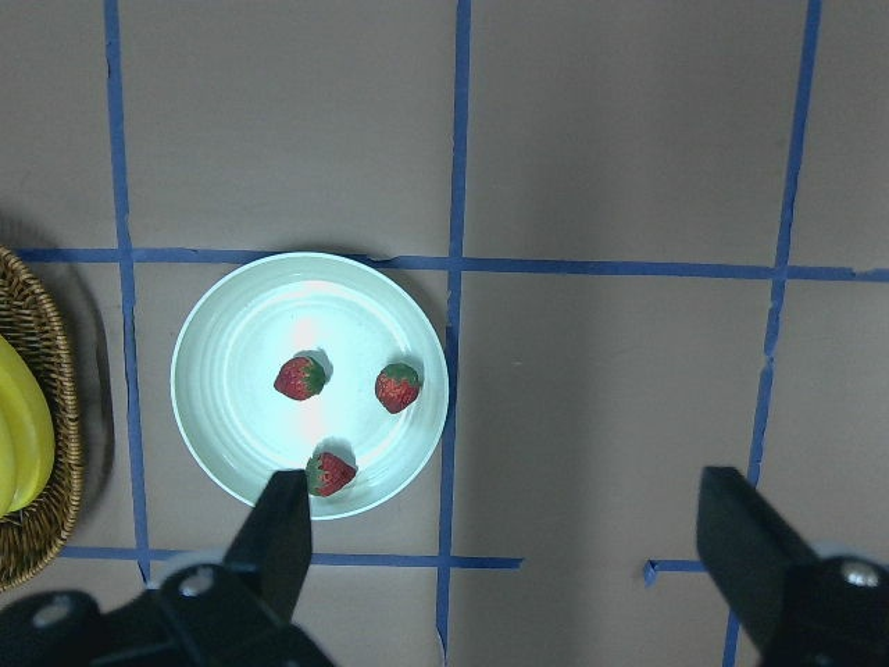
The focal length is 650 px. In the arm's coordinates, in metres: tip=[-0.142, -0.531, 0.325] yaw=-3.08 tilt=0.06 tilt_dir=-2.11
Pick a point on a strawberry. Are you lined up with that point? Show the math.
Strawberry: pixel (396, 388)
Going straight down, the gripper lands at: (466, 315)
Gap right in the image ≈ -0.050 m
Gap up in the image ≈ -0.046 m
Image right, in the arm's axes = (cos(yaw), sin(yaw)) = (cos(-3.08), sin(-3.08)) = (-0.998, -0.062)
Image up, in the arm's axes = (-sin(yaw), cos(yaw)) = (0.062, -0.998)
Move = gap right * image right + gap up * image up = -0.050 * (-0.998, -0.062) + (-0.046) * (0.062, -0.998) = (0.047, 0.049) m
Goal = tip + move = (-0.142, -0.531) + (0.047, 0.049) = (-0.095, -0.482) m
Length of the move = sqrt(0.047^2 + 0.049^2) = 0.068 m
Lined up (within 0.02 m)? 0.068 >= 0.02, so no
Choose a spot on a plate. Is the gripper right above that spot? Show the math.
Plate: pixel (288, 305)
Going straight down, the gripper lands at: (466, 315)
Gap right in the image ≈ -0.128 m
Gap up in the image ≈ 0.012 m
Image right, in the arm's axes = (cos(yaw), sin(yaw)) = (cos(-3.08), sin(-3.08)) = (-0.998, -0.062)
Image up, in the arm's axes = (-sin(yaw), cos(yaw)) = (0.062, -0.998)
Move = gap right * image right + gap up * image up = -0.128 * (-0.998, -0.062) + 0.012 * (0.062, -0.998) = (0.128, -0.004) m
Goal = tip + move = (-0.142, -0.531) + (0.128, -0.004) = (-0.014, -0.535) m
Length of the move = sqrt(0.128^2 + (-0.004)^2) = 0.128 m
Lined up (within 0.02 m)? 0.128 >= 0.02, so no
